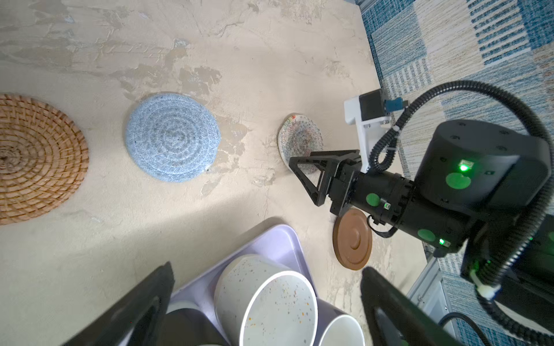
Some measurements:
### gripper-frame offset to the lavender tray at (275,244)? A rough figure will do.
right by 2 cm, then down by 14 cm, then forward by 15 cm

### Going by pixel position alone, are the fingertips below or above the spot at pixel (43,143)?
below

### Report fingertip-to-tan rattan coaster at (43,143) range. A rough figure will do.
approx. 24 cm

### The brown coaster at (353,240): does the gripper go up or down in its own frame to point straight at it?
down

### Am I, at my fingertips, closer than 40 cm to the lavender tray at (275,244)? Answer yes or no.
yes

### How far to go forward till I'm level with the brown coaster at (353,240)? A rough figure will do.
approx. 22 cm

